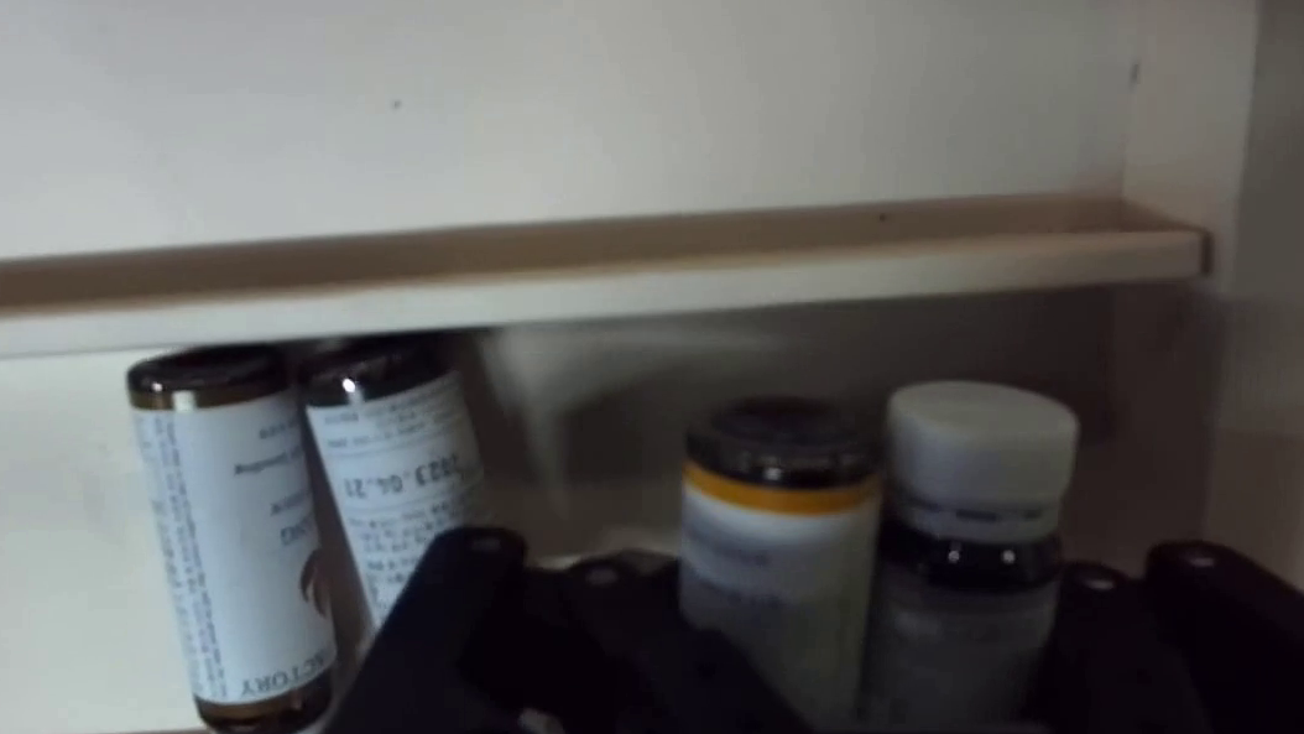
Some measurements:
Input: need width of the orange-banded bottle seen at x=782, y=453
Measure in meters. Just the number.
Output: 0.025
Input: Now determine: the white-capped bottle seen at x=215, y=410 or the orange-banded bottle seen at x=782, y=453, which is farther from the camera?
Output: white-capped bottle
